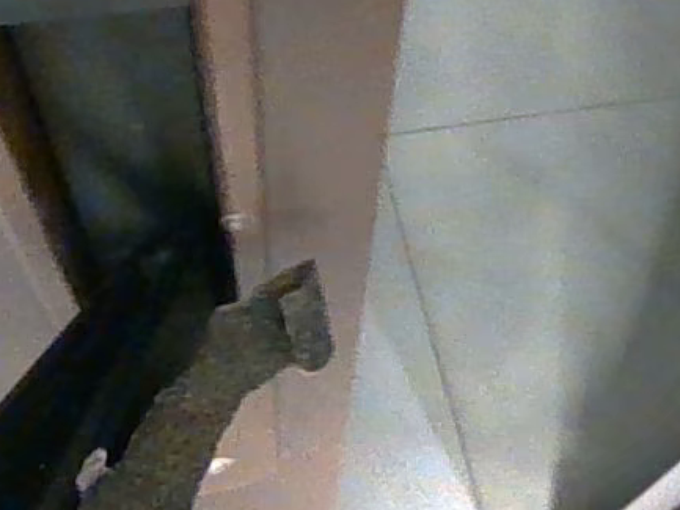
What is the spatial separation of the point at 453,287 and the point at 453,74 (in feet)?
1.031

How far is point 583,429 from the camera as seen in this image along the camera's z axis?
122.6 cm

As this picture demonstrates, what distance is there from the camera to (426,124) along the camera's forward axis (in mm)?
1372

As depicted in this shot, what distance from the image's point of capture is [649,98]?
141.0 centimetres

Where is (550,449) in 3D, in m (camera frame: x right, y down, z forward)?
(0.256, 0.238, 1.217)

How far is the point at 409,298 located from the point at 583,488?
1.035 feet

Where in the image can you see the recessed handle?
(85, 90)

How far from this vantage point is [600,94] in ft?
4.614

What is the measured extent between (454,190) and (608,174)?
0.217 m

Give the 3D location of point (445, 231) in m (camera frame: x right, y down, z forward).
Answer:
(0.139, -0.030, 1.316)

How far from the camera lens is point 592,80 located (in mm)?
1415

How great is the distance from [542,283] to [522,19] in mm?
405

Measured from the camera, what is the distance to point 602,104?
4.595ft

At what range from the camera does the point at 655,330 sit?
4.190 feet

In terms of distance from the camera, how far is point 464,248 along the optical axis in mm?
1308
